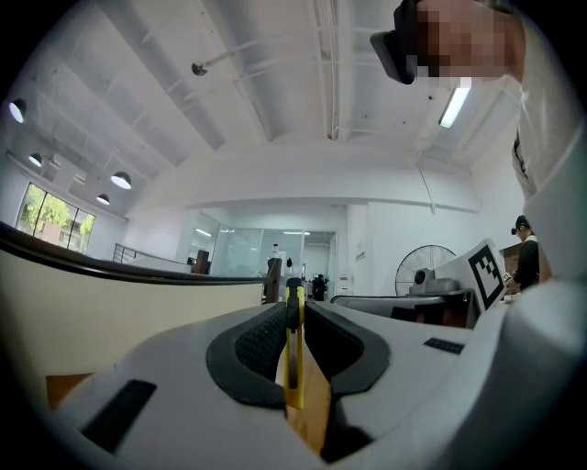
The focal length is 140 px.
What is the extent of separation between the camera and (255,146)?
2.486 metres

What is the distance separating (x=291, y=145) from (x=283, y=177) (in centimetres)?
77.4

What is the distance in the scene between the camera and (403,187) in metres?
1.665

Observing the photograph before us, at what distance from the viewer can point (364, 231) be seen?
1.957 meters

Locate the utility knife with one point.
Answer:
(293, 362)

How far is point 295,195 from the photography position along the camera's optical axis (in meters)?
1.944

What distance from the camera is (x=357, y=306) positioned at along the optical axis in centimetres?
11.4

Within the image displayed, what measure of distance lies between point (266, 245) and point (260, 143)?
2.587 meters

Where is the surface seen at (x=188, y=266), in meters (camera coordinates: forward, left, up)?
(2.040, 1.836, -0.573)

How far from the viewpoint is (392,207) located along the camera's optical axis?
1.664 m

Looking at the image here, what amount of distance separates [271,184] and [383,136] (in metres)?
2.119

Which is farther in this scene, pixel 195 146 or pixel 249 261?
pixel 249 261

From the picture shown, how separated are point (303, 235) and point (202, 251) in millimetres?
2520

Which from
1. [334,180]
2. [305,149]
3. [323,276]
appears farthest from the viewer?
[323,276]

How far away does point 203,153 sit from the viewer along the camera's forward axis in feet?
9.297

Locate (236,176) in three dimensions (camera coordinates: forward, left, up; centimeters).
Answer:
(231.8, 105.3, 104.7)

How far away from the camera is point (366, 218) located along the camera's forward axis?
6.167 feet

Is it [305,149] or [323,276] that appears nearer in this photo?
[305,149]
